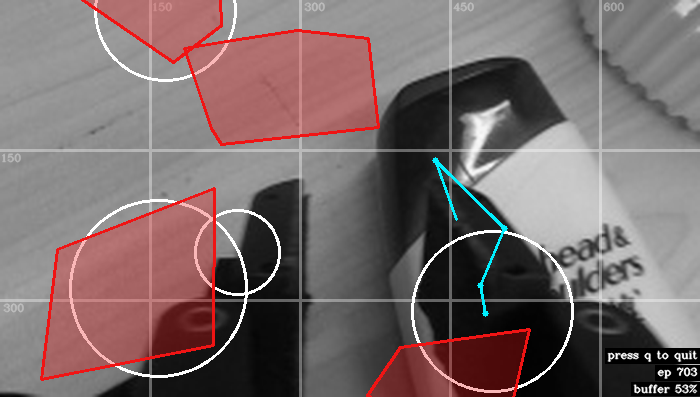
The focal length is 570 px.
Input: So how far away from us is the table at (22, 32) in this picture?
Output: ~0.156 m
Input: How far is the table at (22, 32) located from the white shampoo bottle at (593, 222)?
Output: ~0.155 m
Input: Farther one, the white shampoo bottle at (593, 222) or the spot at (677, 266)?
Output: The spot at (677, 266)
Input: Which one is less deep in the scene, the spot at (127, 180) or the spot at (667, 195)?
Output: The spot at (127, 180)
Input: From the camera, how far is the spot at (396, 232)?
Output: ~0.116 m
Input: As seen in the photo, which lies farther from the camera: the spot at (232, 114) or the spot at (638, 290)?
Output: The spot at (232, 114)
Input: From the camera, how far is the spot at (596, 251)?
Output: ~0.109 m
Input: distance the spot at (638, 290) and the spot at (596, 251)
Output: ~0.010 m
